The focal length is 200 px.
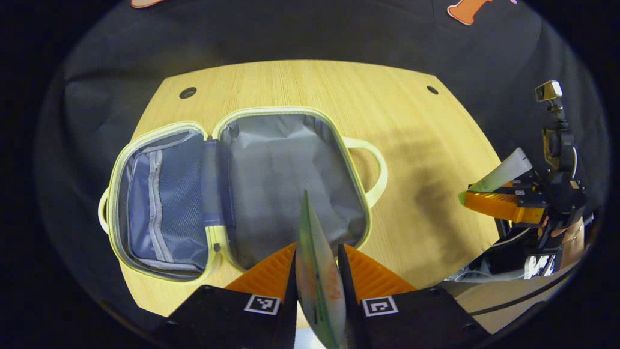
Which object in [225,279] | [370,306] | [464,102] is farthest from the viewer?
[464,102]

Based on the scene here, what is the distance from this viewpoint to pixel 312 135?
1.313 feet

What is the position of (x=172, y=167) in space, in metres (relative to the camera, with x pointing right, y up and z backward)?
(-0.262, 0.012, -0.298)

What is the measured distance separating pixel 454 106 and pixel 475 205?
643mm

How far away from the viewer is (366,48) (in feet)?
1.67

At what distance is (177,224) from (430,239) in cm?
48.7

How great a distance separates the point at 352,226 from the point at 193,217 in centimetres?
26.5

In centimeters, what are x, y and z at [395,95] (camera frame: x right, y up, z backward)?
(28.5, 29.8, -54.8)

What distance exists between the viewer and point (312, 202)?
0.34 m

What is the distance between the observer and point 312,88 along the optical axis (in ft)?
1.67

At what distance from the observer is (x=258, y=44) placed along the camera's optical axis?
445 millimetres

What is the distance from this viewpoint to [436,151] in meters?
0.45

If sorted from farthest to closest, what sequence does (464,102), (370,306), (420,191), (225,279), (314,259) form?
(464,102)
(420,191)
(225,279)
(314,259)
(370,306)

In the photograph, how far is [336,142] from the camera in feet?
1.14

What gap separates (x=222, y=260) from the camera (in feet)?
0.90

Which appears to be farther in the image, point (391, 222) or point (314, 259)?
point (391, 222)

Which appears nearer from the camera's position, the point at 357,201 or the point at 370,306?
the point at 370,306

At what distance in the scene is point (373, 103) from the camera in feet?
1.67

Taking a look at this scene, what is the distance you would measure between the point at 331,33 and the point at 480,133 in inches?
28.46

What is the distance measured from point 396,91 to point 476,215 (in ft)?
1.72

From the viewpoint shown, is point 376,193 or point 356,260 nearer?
point 356,260

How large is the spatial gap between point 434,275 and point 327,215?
0.943 ft

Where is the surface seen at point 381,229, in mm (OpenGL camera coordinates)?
(135, -122, -338)
